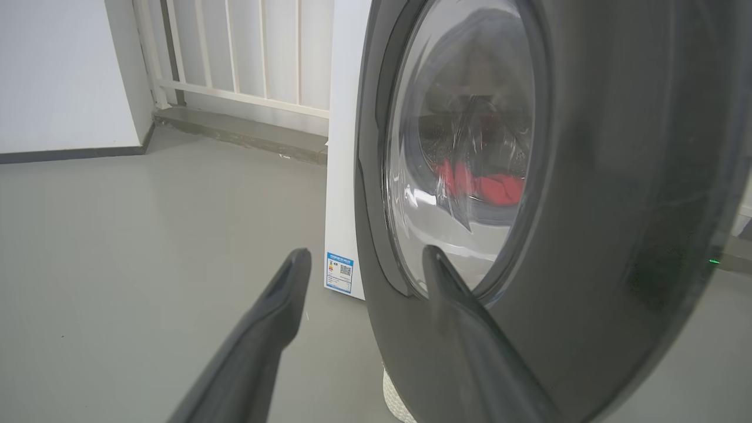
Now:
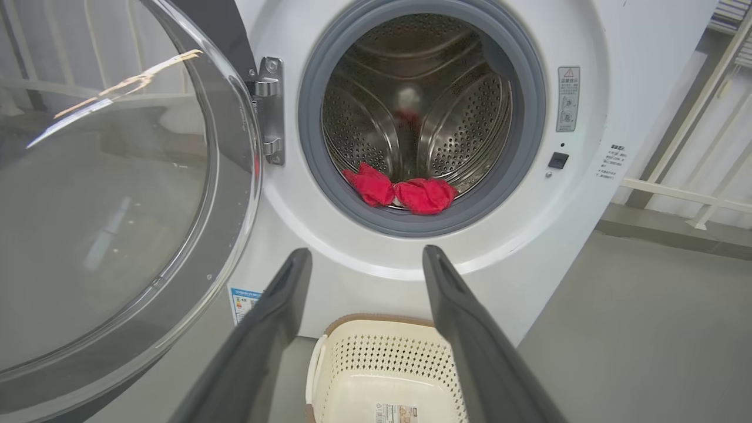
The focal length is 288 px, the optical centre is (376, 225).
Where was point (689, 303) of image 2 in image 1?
out of view
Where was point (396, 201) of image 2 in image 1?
[475, 192]
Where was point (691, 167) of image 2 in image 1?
out of view
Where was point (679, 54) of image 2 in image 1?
out of view
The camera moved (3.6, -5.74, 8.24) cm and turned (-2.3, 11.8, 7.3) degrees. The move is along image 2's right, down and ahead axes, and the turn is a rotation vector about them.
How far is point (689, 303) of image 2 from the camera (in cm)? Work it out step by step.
In image 1: out of view, so can't triangulate
Depth by eye ≈ 103.3 cm
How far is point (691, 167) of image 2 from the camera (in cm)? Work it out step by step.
In image 1: out of view, so can't triangulate
Depth by eye ≈ 116.2 cm
